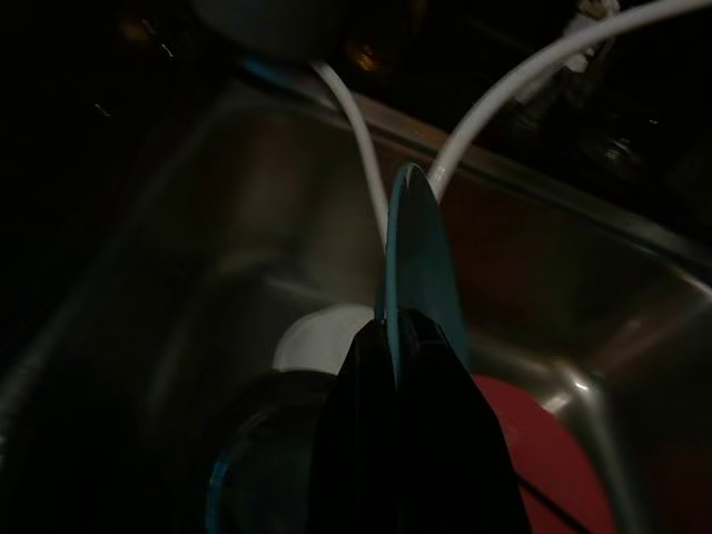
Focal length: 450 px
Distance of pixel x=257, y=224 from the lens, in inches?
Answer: 15.1in.
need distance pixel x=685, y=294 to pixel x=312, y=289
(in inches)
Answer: 12.9in.
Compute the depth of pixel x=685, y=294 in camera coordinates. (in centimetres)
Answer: 39.0cm.
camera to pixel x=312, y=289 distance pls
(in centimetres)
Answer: 42.1cm.
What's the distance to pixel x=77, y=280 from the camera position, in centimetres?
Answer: 21.3cm.
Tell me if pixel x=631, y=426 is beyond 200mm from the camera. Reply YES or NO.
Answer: YES.
